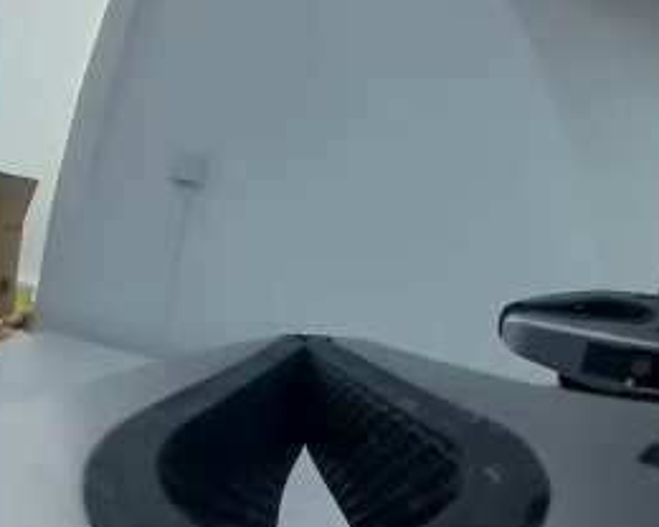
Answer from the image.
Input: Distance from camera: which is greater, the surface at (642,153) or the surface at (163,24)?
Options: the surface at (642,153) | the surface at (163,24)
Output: the surface at (642,153)
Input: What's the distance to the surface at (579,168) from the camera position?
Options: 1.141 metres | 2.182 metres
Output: 1.141 metres
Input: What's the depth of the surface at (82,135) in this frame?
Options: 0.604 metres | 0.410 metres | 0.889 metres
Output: 0.889 metres
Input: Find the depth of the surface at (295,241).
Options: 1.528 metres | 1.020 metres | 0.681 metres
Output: 1.020 metres
